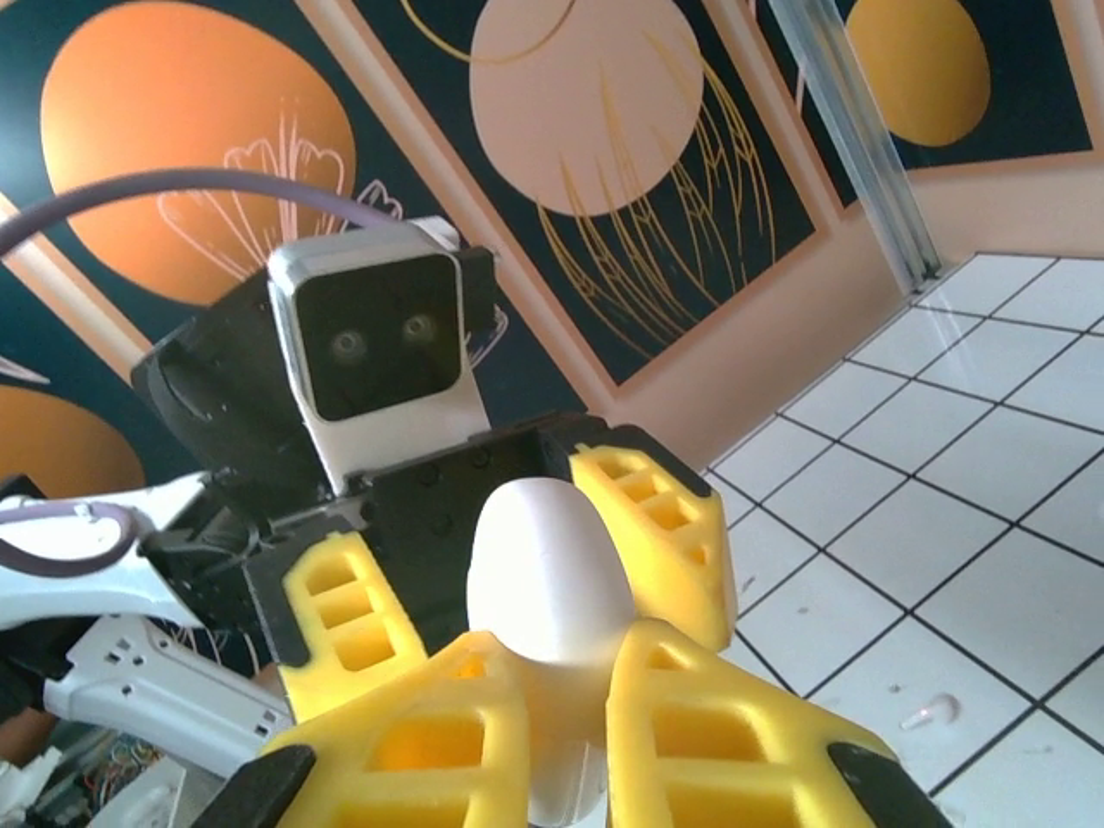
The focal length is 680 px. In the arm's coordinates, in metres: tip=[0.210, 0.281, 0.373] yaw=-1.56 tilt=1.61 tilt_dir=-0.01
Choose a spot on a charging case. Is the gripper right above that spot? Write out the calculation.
Charging case: at (542, 571)
Spot straight below the gripper: (566, 672)
Error right in the image: about 0.005 m, after correcting for the viewing angle (in raw pixels, the point is left of the landing spot)
Error up in the image: about 0.003 m
Image right, in the arm's axes = (cos(yaw), sin(yaw)) = (cos(-1.56), sin(-1.56)) = (0.011, -1.000)
Image up, in the arm's axes = (-sin(yaw), cos(yaw)) = (1.000, 0.011)
Move = error right * image right + error up * image up = 0.005 * (0.011, -1.000) + 0.003 * (1.000, 0.011) = (0.003, -0.005) m
New position = tip + move = (0.210, 0.281) + (0.003, -0.005) = (0.213, 0.276) m
Distance to move = sqrt(0.003^2 + (-0.005)^2) = 0.006 m
Lined up (within 0.02 m)? 0.006 < 0.02, so yes
